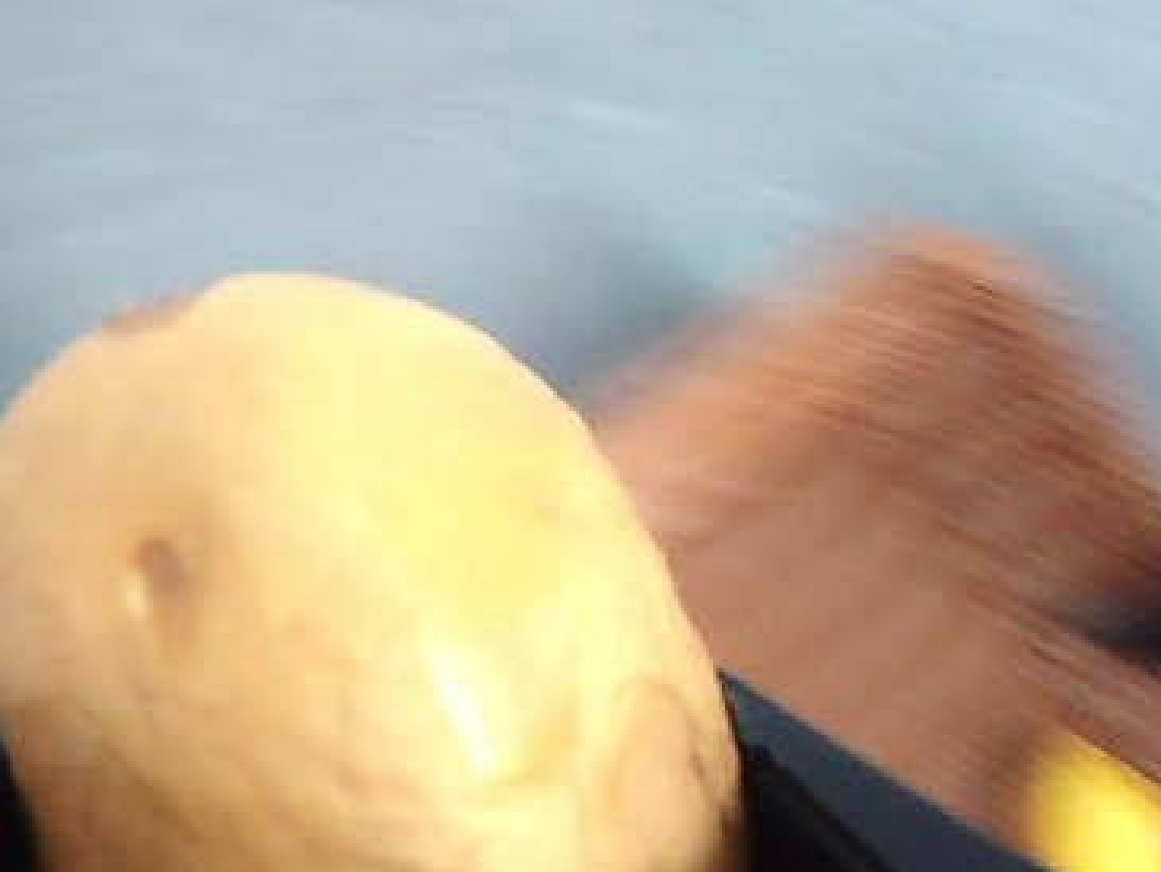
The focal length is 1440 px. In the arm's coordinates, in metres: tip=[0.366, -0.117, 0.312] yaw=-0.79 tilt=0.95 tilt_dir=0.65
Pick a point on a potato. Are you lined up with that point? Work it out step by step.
Potato: at (345, 676)
Spot straight below the gripper: (379, 724)
Offset right in the picture ≈ -0.011 m
Offset up in the picture ≈ -0.015 m (as if seen from straight overhead; perspective puts the point's pixel above the landing spot)
Picture right, in the arm's axes = (cos(yaw), sin(yaw)) = (cos(-0.79), sin(-0.79)) = (0.704, -0.710)
Picture up, in the arm's axes = (-sin(yaw), cos(yaw)) = (0.710, 0.704)
Move = offset right × picture right + offset up × picture up = -0.011 × (0.704, -0.710) + (-0.015) × (0.710, 0.704) = (-0.018, -0.003) m
Goal = tip + move = (0.366, -0.117) + (-0.018, -0.003) = (0.348, -0.120) m
Length of the move = √((-0.018)² + (-0.003)²) = 0.018 m
Lined up (within 0.02 m)? 0.018 < 0.02, so yes
